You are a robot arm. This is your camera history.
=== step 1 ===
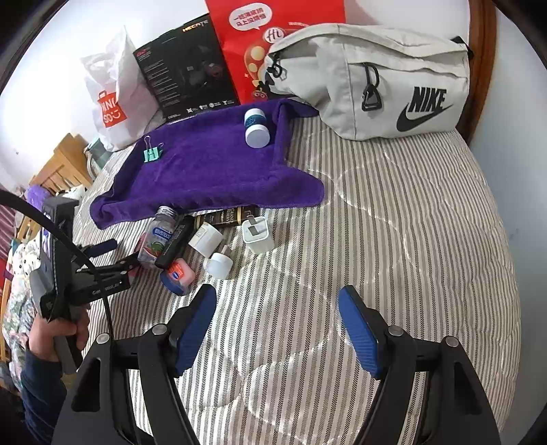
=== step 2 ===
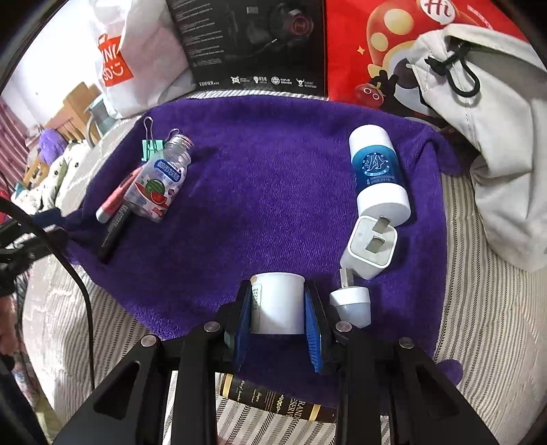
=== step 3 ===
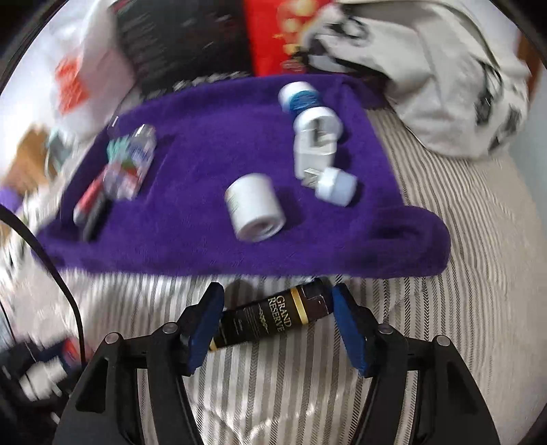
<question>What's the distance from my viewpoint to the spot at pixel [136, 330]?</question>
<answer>Roughly 11.8 cm</answer>
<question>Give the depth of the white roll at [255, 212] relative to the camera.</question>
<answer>Roughly 11.6 cm</answer>
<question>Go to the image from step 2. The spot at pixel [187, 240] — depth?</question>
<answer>Roughly 15.5 cm</answer>
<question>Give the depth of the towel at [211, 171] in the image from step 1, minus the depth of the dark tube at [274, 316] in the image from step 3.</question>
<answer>19.0 cm</answer>
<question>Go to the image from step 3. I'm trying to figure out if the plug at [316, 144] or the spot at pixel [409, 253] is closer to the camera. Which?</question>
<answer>The spot at pixel [409, 253]</answer>
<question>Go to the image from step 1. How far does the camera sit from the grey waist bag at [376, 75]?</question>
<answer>Roughly 18.8 cm</answer>
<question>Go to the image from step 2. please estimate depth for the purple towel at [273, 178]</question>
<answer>Roughly 16.8 cm</answer>
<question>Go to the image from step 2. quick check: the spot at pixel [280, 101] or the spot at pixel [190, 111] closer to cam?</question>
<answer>The spot at pixel [280, 101]</answer>
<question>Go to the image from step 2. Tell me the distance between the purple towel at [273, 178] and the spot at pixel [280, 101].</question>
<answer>Roughly 7.9 cm</answer>
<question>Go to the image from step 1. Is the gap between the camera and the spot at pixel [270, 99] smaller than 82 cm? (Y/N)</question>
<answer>Y</answer>
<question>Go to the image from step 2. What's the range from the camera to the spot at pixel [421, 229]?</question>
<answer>Roughly 11.5 cm</answer>
